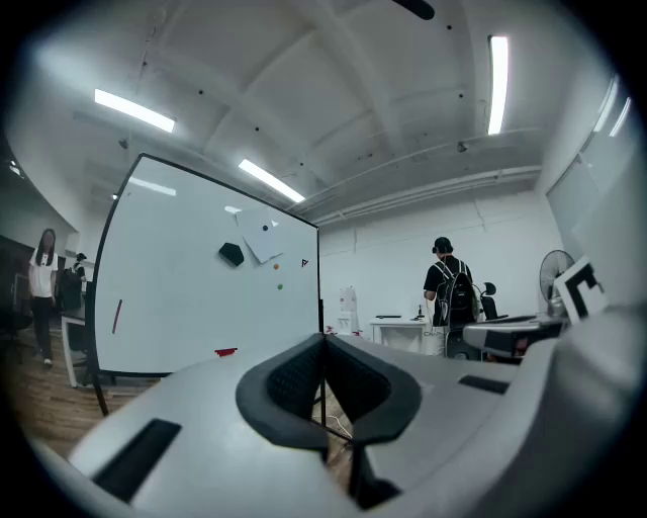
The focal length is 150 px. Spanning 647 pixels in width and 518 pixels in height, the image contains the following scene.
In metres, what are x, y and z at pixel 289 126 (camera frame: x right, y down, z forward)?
(-0.564, -2.209, 2.054)

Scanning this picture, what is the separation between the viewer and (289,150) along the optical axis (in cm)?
250.0

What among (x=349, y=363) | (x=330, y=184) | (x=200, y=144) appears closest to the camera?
(x=349, y=363)

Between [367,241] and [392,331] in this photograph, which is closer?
[392,331]

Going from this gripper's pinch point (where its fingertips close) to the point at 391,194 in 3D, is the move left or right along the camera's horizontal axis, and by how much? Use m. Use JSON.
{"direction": "right", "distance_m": 1.216}

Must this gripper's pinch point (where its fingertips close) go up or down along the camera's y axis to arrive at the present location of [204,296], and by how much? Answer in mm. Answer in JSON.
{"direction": "down", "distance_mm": 110}

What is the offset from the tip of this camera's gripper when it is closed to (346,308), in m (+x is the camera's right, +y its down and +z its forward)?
(0.449, 0.933, 2.849)

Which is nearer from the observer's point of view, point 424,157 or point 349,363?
point 349,363

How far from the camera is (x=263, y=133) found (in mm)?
2091

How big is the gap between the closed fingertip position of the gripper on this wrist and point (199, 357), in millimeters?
733

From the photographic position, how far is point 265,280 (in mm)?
800

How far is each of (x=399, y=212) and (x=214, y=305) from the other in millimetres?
3323

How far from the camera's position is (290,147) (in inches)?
96.00

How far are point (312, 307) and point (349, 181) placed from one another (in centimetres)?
291.6

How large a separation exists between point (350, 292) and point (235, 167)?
11.725ft

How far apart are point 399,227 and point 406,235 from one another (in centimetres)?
22.9

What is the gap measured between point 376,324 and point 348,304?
0.839 meters

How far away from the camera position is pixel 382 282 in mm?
2828

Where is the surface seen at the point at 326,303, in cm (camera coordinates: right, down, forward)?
(5.9, 100.5, 339.4)

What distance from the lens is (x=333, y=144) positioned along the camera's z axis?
2424 mm

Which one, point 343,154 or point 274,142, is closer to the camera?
point 274,142

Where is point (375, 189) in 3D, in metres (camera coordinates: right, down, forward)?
(1.125, -1.498, 3.040)

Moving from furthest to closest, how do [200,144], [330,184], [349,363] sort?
[330,184] > [200,144] > [349,363]

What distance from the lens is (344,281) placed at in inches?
129.45

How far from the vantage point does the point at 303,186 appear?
3431 millimetres

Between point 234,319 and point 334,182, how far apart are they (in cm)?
350.2

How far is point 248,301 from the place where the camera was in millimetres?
703
